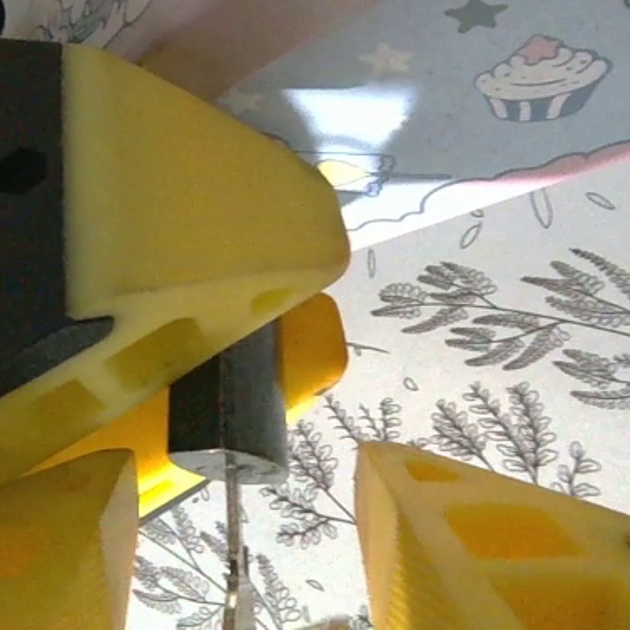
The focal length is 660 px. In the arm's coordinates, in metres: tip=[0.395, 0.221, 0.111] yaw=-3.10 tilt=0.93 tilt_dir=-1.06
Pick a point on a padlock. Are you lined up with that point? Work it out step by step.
Padlock: pixel (231, 403)
Spot straight below the gripper: (245, 477)
Error right in the picture ≈ 0.006 m (as if seen from straight overhead; perspective puts the point's pixel left of the landing spot)
Error up in the picture ≈ 0.009 m
Picture right, in the arm's axes = (cos(yaw), sin(yaw)) = (cos(-3.10), sin(-3.10)) = (-0.999, -0.042)
Picture up, in the arm's axes = (-sin(yaw), cos(yaw)) = (0.042, -0.999)
Move = error right × picture right + error up × picture up = 0.006 × (-0.999, -0.042) + 0.009 × (0.042, -0.999) = (-0.006, -0.009) m
Goal = tip + move = (0.395, 0.221) + (-0.006, -0.009) = (0.389, 0.212) m
Length of the move = √((-0.006)² + (-0.009)²) = 0.011 m
Lined up (within 0.02 m)? 0.011 < 0.02, so yes
